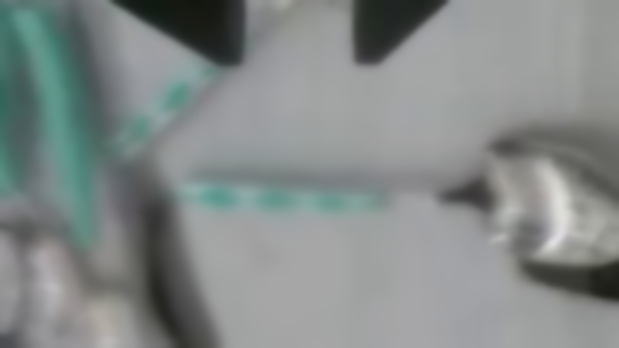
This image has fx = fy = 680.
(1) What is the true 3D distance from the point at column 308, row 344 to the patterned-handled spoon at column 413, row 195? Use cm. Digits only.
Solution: 9.7
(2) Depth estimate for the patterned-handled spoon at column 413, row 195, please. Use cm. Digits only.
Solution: 21.5
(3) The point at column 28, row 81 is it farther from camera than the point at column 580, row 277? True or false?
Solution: True
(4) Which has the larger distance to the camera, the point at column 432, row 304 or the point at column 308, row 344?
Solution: point at column 308, row 344
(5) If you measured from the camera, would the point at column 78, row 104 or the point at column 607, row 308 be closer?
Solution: point at column 607, row 308
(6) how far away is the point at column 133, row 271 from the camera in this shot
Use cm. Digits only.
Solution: 33.0
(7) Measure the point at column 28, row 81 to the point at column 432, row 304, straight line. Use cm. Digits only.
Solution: 19.9
